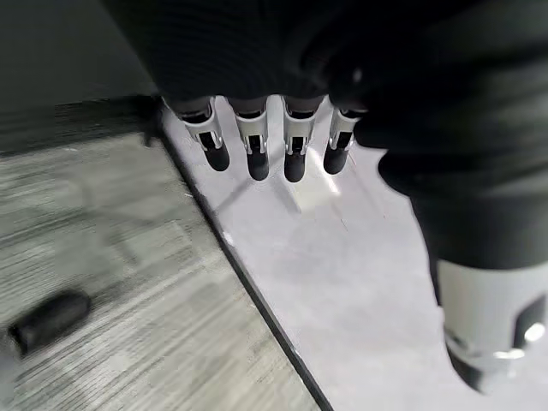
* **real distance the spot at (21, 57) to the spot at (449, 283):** 48 cm.
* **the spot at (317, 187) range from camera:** 48 cm.
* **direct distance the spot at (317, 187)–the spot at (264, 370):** 53 cm.
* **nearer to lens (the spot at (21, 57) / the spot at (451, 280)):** The spot at (451, 280).
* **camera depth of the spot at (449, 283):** 8 cm.
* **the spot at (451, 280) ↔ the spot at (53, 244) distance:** 67 cm.
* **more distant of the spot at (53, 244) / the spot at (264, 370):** The spot at (264, 370).
